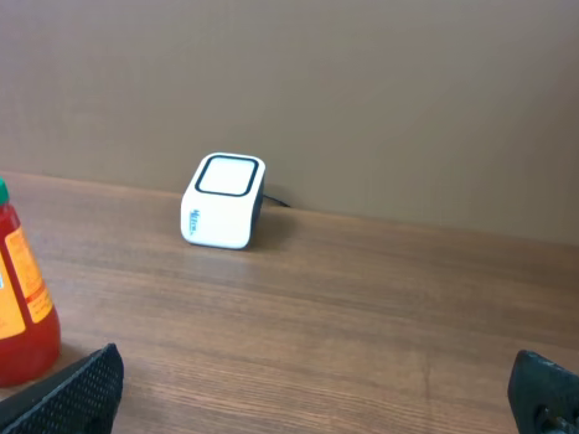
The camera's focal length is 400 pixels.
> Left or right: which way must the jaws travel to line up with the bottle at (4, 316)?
Going by the photo, left.
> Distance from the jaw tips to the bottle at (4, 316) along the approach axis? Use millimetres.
About 145 millimetres, forward only.
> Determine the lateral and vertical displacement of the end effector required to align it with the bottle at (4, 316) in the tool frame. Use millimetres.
Shift 212 millimetres to the left and 99 millimetres down.
